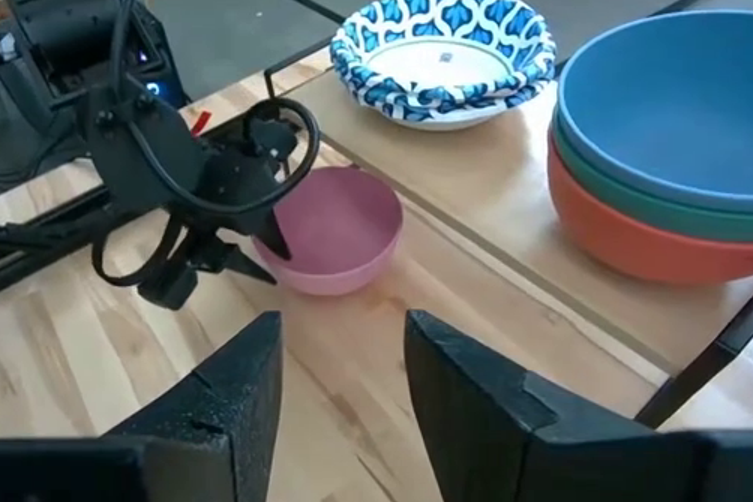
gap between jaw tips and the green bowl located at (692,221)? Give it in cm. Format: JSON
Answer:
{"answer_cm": 21.1}
